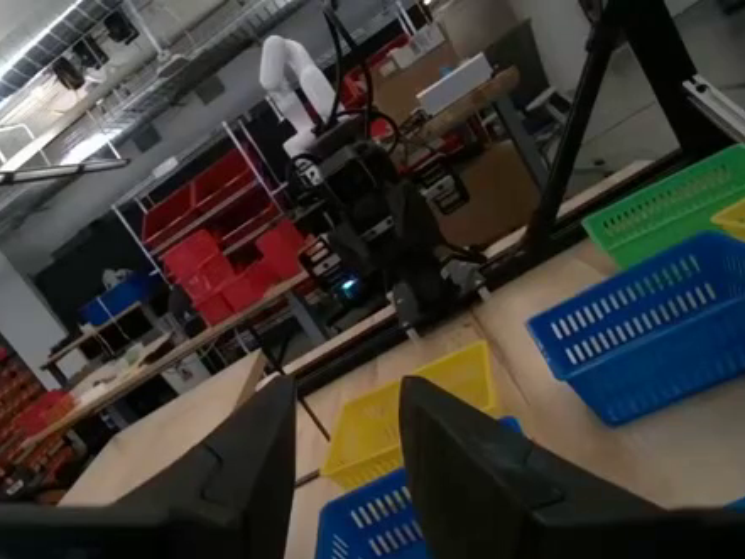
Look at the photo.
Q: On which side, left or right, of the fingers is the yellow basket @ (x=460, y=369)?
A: Looks like right.
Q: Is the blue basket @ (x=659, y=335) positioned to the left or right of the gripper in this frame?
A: right
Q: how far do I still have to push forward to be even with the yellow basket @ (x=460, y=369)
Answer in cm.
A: 35.2cm forward.
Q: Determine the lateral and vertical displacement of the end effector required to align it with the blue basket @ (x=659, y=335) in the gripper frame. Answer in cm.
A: Move the gripper 21.1cm right and 7.7cm down.
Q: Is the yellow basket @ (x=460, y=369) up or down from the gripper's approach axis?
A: It's down in the gripper's frame.
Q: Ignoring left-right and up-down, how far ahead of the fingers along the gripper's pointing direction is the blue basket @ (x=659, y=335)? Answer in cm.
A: Still 22.0cm.
